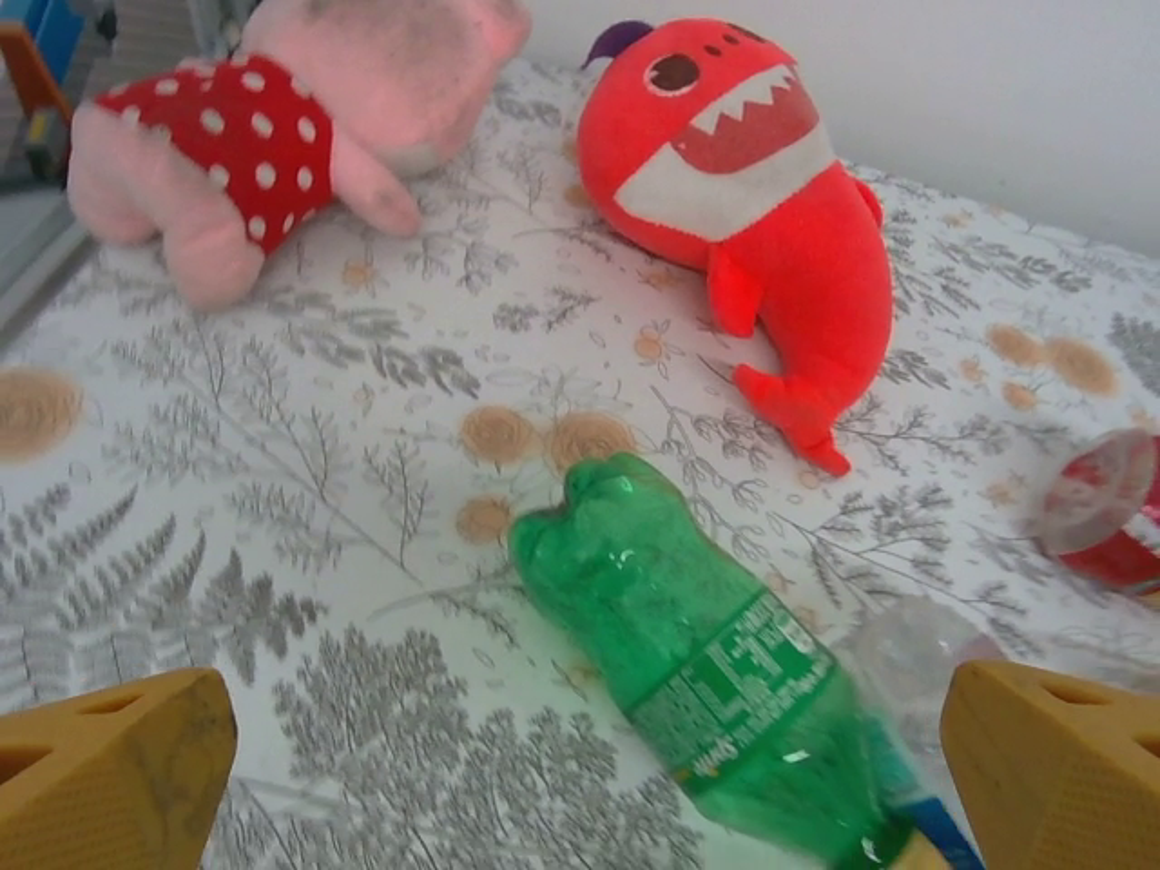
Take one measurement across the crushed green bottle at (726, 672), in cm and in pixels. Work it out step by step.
Actual span: about 5.7 cm
Endpoints: (643, 740), (794, 619)
Apparent span = sqrt((794 - 643)^2 + (740 - 619)^2) = 193 px
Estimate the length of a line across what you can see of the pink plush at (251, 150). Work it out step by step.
Actual span: about 21.3 cm
Endpoints: (78, 218), (522, 46)
Apparent span = sqrt((522 - 78)^2 + (218 - 46)^2) = 476 px
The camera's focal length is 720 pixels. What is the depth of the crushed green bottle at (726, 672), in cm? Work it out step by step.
Distance = focal length * actual span / apparent span = 720 * 5.7 / 193 = 21.3 cm
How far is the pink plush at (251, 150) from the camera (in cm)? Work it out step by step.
Distance = focal length * actual span / apparent span = 720 * 21.3 / 476 = 32.2 cm
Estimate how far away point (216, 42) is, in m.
0.467
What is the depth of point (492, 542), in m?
0.269
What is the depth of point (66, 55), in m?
0.360
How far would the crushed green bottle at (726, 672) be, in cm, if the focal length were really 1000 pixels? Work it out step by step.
Distance = focal length * actual span / apparent span = 1000 * 5.7 / 193 = 29.5 cm
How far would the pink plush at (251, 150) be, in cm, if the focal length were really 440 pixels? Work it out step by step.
Distance = focal length * actual span / apparent span = 440 * 21.3 / 476 = 19.7 cm
